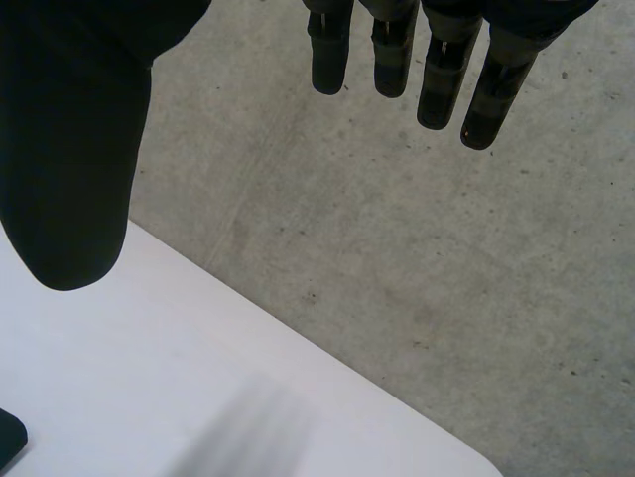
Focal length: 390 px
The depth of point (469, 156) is 63.5cm.
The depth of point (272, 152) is 71.2cm.
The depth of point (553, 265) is 62.4cm.
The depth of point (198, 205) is 75.9cm.
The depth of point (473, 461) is 64.7cm.
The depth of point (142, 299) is 58.3cm.
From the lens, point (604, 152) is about 59.0cm away.
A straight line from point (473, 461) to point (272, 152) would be 63.3cm long.
